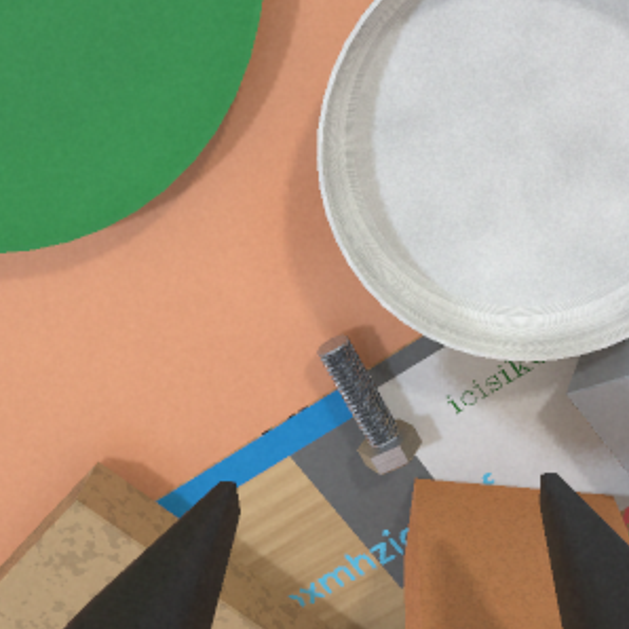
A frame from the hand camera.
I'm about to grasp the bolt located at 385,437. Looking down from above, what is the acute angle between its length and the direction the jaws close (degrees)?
66 deg.
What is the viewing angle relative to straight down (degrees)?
23 deg.
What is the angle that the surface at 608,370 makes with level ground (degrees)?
89 deg.
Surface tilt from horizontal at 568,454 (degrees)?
0 deg.
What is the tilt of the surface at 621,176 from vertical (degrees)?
90 deg.
